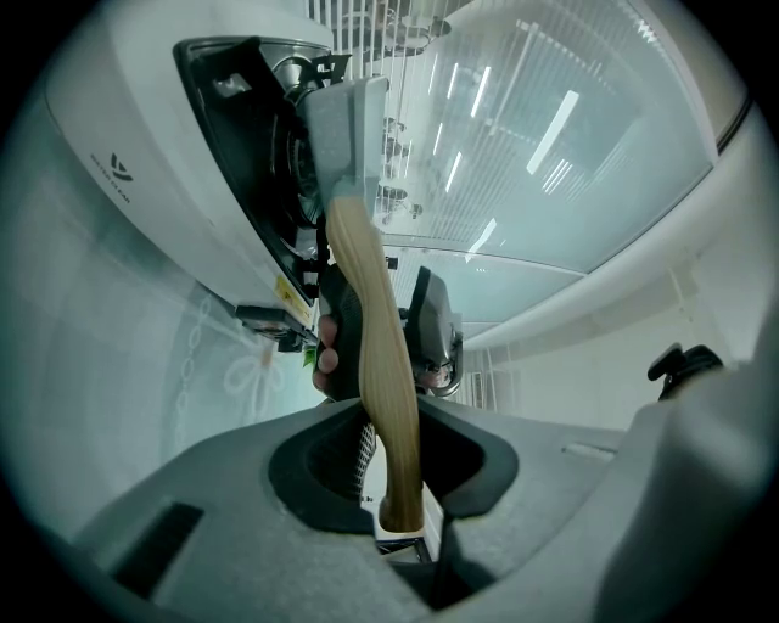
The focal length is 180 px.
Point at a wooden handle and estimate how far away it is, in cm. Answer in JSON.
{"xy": [387, 394], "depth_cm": 8.3}
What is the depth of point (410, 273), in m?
0.98
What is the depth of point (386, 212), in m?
0.63
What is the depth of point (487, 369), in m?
3.20
